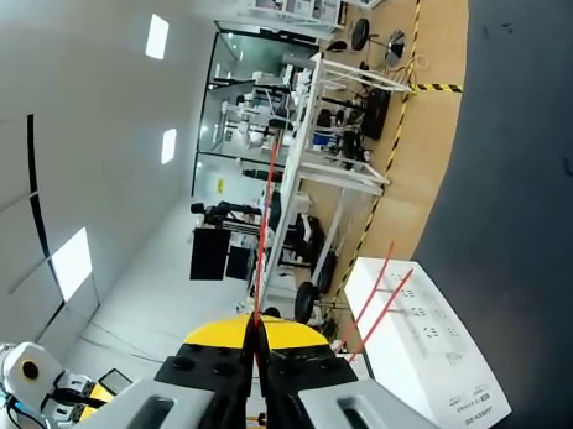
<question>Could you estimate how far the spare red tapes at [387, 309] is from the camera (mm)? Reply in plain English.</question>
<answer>The depth of the spare red tapes at [387, 309] is 256mm.</answer>
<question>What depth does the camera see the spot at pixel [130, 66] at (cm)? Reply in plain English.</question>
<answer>The camera sees the spot at pixel [130, 66] at a depth of 222.5cm.</answer>
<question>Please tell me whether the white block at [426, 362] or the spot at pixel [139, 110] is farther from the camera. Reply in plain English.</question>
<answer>When the white block at [426, 362] and the spot at pixel [139, 110] are compared by camera distance, the farther is the spot at pixel [139, 110].</answer>
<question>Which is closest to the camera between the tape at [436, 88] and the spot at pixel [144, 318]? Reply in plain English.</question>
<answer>Out of the tape at [436, 88] and the spot at pixel [144, 318], closest to the camera is the tape at [436, 88].</answer>
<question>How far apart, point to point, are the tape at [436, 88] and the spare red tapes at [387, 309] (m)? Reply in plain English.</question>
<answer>From the tape at [436, 88] to the spare red tapes at [387, 309] it is 1.619m.</answer>
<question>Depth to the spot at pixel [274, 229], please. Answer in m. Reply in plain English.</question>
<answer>The spot at pixel [274, 229] lies at roughly 2.018m from the camera.</answer>
